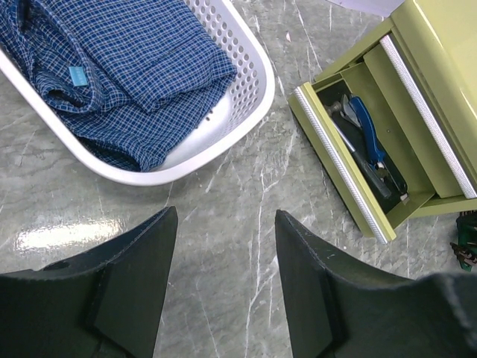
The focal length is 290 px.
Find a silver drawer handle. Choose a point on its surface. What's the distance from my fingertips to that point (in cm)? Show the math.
Where the fingertips would meet: pixel (225, 215), depth ~ 14.9 cm
Silver drawer handle: pixel (386, 42), depth ~ 37.5 cm
Ahead = object depth - fingertip depth = 37.5 - 14.9 = 22.6 cm
Right of the fingertips ~ 20.0 cm
Down from the fingertips ~ -19.7 cm
Straight-line distance = sqrt(ahead**2 + right**2 + down**2) = sqrt(22.6**2 + 20.0**2 + (-19.7)**2) = 36.0 cm
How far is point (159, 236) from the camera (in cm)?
11.6
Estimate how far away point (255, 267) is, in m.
0.373
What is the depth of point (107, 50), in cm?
31.3
